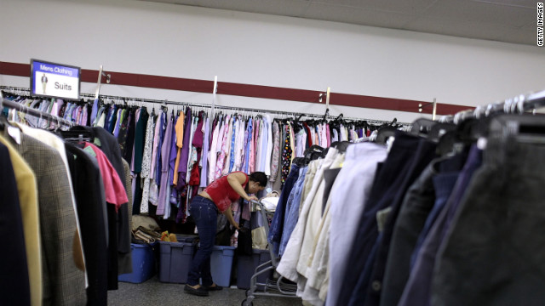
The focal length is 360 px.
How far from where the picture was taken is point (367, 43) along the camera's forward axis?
611 cm

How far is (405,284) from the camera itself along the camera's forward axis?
0.90 meters

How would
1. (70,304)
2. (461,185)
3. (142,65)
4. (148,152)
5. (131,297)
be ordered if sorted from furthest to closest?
1. (142,65)
2. (148,152)
3. (131,297)
4. (70,304)
5. (461,185)

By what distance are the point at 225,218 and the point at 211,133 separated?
1185 millimetres

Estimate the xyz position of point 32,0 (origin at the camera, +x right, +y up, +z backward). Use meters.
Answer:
(-3.72, 2.37, -5.64)

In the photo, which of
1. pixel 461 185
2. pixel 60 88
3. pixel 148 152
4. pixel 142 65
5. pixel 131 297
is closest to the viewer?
pixel 461 185

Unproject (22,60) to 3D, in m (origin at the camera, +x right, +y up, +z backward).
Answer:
(-3.84, 1.42, -5.58)

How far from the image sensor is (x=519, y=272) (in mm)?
722

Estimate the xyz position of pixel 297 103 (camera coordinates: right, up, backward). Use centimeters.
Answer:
(41, 81, -593)

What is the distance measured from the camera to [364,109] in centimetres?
607

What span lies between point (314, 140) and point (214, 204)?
166cm

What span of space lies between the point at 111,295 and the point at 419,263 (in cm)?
391

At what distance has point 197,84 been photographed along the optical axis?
5.71 metres

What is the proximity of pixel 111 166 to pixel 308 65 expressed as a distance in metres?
4.18

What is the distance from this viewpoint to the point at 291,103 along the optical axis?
5.91 m

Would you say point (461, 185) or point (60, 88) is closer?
point (461, 185)

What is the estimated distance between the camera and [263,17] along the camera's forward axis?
595 cm

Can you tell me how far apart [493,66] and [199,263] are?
5.90 m

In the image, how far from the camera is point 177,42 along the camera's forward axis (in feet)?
18.9

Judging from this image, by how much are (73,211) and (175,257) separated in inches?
124

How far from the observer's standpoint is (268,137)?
5.00 metres

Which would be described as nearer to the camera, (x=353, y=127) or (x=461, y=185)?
(x=461, y=185)

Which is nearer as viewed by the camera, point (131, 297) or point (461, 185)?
point (461, 185)
